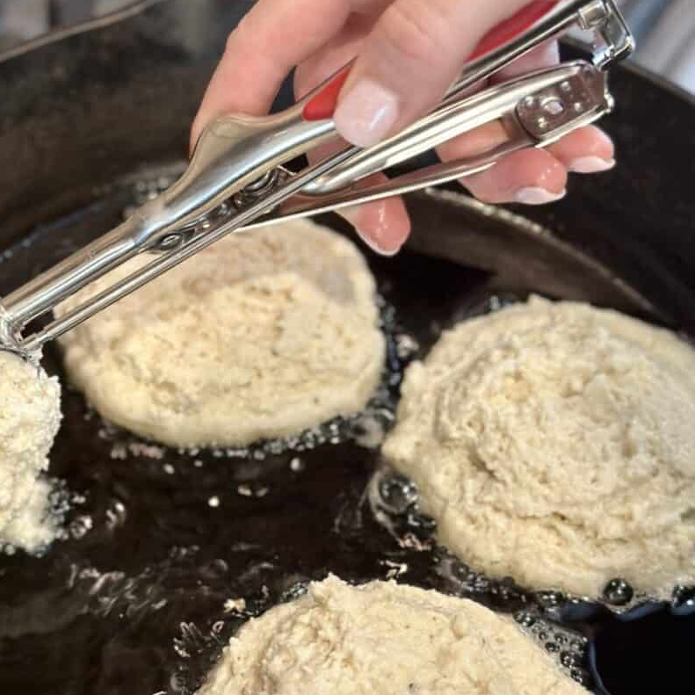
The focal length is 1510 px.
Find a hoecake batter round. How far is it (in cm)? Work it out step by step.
Pixel: (235, 342)
Edge pixels: (70, 376), (375, 309)
Span in pixels = sqrt((375 - 70)**2 + (376 - 309)**2) = 312 px
Actual span ~ 8.5 cm
Distance from the camera = focal length * actual span / span in pixels = 1510 * 8.5 / 312 = 41.1 cm
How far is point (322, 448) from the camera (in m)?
0.405
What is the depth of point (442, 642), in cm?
34.4
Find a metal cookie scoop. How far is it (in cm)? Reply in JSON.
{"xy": [272, 190], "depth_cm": 35.1}
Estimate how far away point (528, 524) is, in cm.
38.0
